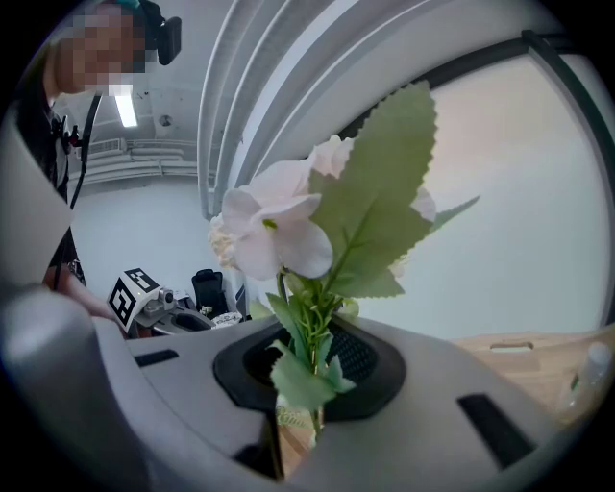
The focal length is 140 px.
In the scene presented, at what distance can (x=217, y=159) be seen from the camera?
2155 millimetres

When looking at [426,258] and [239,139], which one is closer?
[426,258]

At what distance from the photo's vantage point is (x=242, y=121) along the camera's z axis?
0.762 m

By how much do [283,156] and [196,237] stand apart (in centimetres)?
214.3

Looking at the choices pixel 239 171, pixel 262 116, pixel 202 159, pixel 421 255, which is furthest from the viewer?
pixel 239 171

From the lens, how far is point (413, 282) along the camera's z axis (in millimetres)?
653

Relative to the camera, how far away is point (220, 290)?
2064 mm

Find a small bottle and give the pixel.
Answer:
[586,370]

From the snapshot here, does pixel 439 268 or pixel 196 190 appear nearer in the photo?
pixel 439 268

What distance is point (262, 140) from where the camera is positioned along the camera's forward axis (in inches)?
41.16

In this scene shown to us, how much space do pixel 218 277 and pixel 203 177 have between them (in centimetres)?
158.9

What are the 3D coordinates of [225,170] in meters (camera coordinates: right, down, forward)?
(-0.836, -0.719, 1.231)

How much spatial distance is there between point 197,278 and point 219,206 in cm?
119.7

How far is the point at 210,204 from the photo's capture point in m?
2.147

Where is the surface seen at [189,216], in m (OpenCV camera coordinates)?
(-2.093, -0.462, 2.089)

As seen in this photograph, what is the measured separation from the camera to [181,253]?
1.926 meters

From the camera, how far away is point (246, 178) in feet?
5.071

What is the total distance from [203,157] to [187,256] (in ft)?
5.828
